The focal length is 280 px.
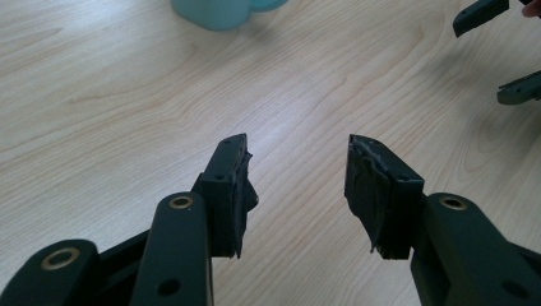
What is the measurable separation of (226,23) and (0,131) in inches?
6.60

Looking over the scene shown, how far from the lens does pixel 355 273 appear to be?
7.05 inches

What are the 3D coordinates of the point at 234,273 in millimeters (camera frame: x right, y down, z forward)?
(-21, 71, 162)

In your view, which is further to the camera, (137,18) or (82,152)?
(137,18)

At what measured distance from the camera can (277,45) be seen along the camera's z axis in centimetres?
24.3

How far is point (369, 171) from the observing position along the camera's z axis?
0.088 m

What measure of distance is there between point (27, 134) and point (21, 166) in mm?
21

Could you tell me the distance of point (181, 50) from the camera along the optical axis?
21.6 centimetres

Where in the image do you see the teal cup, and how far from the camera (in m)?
(220, 13), 0.217 m

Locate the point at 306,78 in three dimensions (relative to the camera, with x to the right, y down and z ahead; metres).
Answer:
(0.031, -0.064, 0.236)

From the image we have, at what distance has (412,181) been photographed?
0.072 meters

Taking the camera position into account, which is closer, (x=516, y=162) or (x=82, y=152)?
(x=82, y=152)

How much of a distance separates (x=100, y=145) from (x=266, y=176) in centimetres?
10.7

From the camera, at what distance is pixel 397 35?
0.291 m

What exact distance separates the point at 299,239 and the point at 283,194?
31 mm

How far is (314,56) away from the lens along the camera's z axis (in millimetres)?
248

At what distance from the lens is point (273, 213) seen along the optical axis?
0.598 ft

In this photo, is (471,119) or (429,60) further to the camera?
(429,60)
